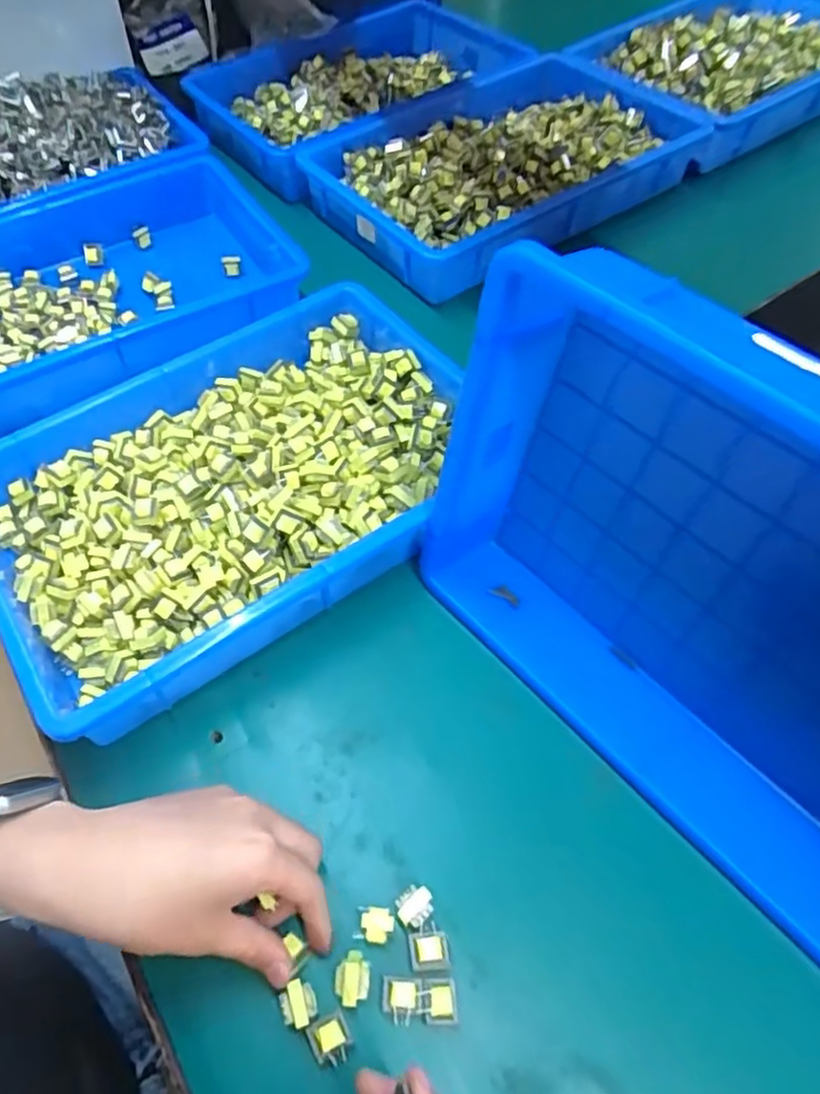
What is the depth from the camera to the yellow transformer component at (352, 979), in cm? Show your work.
Edge pixels: (352, 949), (352, 1009)
Actual size across the view ≈ 3.0 cm
Size in pixels = 1009 − 949 = 60 px
Focal length ≈ 680 px
Depth = focal length × actual size / size in pixels = 680 × 3.0 / 60 = 34.0 cm
